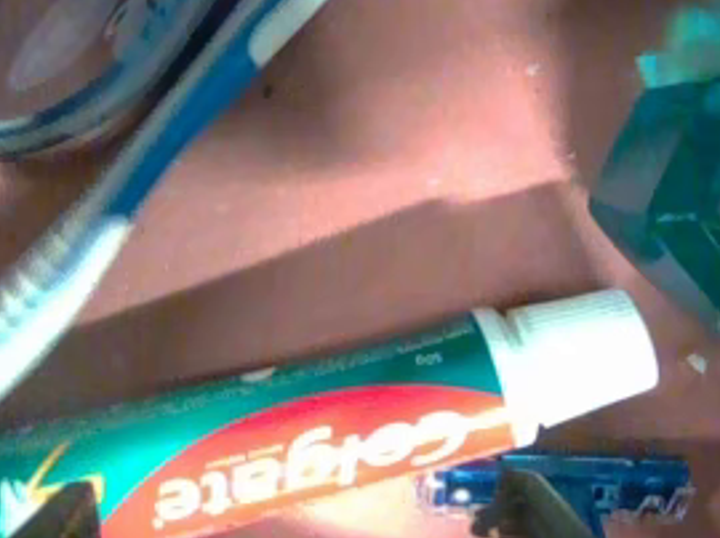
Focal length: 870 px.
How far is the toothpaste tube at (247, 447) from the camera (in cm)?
13.5
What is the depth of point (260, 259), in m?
0.147
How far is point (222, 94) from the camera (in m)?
0.142
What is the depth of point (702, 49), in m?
0.142
